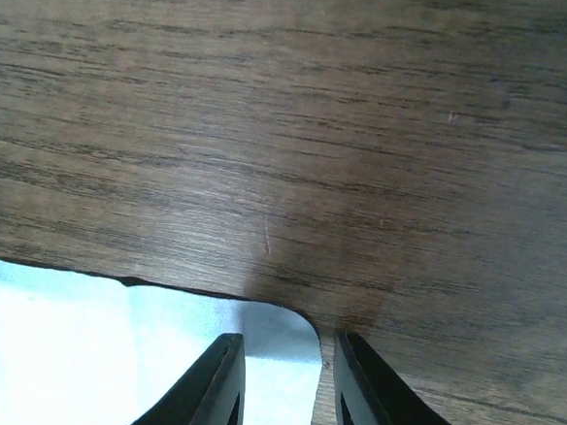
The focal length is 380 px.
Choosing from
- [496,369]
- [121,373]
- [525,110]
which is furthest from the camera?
[121,373]

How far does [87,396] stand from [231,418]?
0.187 feet

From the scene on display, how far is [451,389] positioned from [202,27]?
10.2cm

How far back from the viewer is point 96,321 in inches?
4.15

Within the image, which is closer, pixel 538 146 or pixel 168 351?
pixel 538 146

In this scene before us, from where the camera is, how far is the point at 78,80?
0.082 metres

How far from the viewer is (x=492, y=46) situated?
0.068 meters

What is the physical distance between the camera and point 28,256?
0.101m

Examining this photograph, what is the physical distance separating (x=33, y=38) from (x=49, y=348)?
0.284ft

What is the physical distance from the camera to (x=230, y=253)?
91 mm

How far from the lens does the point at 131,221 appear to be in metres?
0.092

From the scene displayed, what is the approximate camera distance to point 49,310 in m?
0.107

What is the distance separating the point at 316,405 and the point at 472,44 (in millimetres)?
94

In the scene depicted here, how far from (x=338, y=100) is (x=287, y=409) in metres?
0.085

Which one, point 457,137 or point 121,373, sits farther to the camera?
point 121,373

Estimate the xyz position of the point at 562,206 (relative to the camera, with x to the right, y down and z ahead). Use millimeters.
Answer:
(56, -1, 75)

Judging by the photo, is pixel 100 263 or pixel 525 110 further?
pixel 100 263

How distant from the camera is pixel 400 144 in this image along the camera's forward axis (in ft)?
0.250

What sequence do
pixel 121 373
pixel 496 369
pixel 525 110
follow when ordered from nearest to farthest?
pixel 525 110
pixel 496 369
pixel 121 373

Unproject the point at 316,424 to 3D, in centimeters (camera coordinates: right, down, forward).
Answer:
(0.9, 6.0, 10.6)

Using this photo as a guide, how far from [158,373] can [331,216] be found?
0.070 meters

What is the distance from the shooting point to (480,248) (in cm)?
8.1

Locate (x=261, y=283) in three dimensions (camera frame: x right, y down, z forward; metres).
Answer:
(-0.005, 0.017, 0.093)
